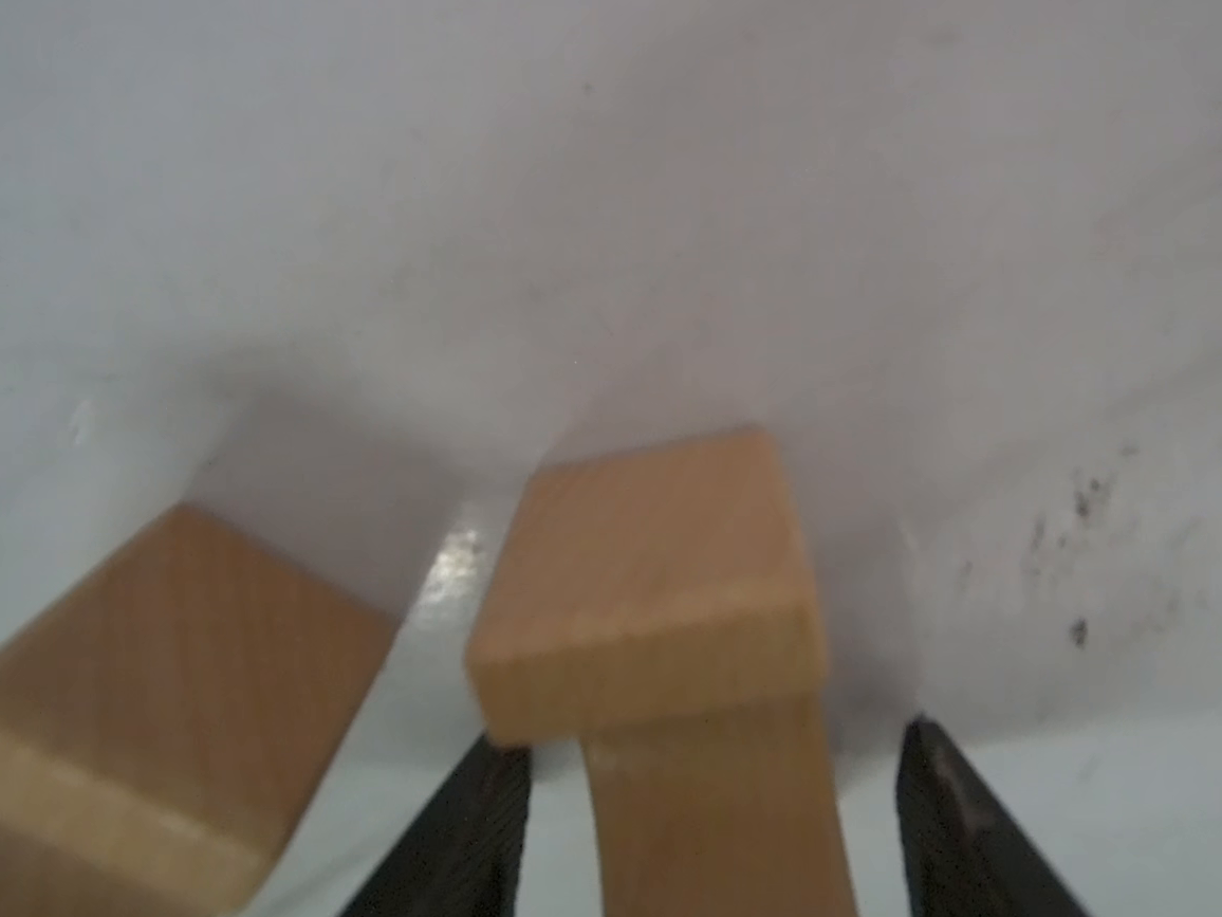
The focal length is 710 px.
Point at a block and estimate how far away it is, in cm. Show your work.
Position in the image: (145, 730)
Edge pixels: (26, 627), (315, 785)
Size in the image = √((315 - 26)² + (785 - 627)²) = 329 px
True size ≈ 2.8 cm
Depth = focal length × true size / size in the image = 710 × 2.8 / 329 = 6.0 cm
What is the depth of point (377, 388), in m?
0.080
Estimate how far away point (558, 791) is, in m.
0.099
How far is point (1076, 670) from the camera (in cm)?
9.8
